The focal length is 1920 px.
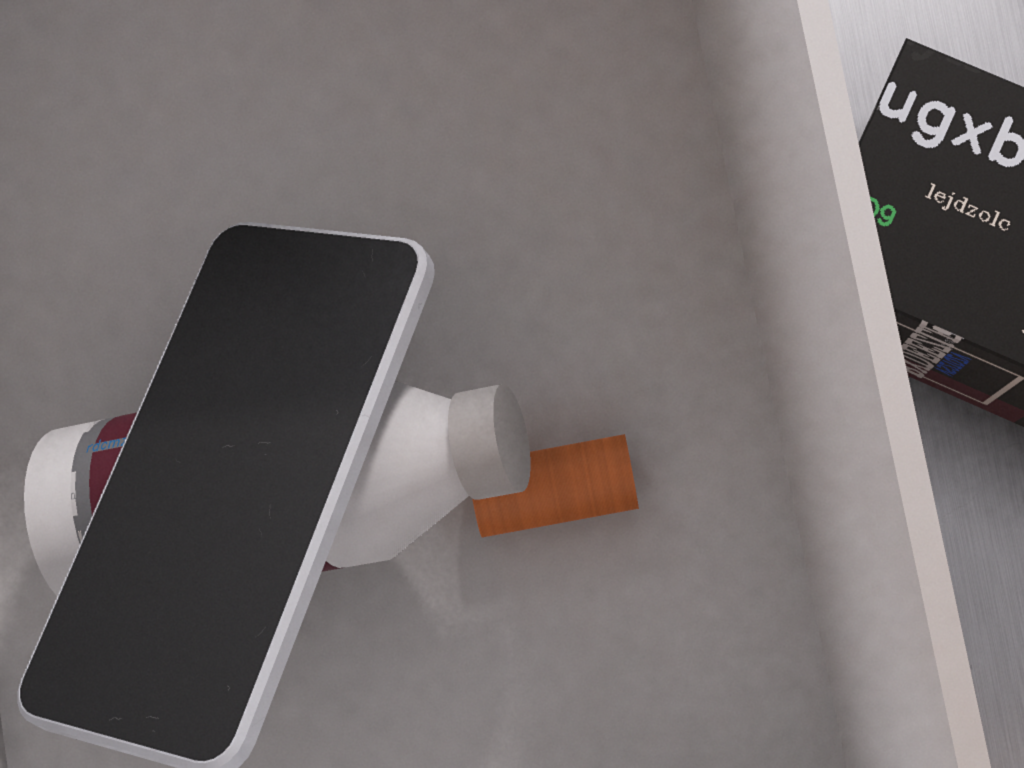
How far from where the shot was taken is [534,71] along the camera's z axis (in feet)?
1.97

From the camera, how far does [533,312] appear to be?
0.59 metres

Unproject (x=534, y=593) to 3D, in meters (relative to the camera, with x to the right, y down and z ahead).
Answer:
(0.007, 0.063, 0.578)

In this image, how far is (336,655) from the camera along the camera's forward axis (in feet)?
1.90

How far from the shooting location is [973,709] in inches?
13.93

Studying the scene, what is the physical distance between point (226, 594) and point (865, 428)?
0.595 ft

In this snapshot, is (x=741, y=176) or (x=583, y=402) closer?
(x=741, y=176)

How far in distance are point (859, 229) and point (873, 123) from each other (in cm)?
15.6

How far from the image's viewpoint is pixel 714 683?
0.57 meters

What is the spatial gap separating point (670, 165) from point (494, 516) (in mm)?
124

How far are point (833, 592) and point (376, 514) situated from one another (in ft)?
0.41

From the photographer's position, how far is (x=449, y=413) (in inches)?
20.38

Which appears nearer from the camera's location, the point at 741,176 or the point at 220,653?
the point at 220,653

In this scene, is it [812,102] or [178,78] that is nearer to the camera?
[812,102]

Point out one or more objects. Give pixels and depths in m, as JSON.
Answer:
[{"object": "phone", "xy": [227, 495], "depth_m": 0.505}]

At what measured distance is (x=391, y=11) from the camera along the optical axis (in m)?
0.61

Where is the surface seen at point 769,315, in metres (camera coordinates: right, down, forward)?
(0.073, -0.019, 0.543)

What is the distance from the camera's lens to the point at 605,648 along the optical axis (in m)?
0.57
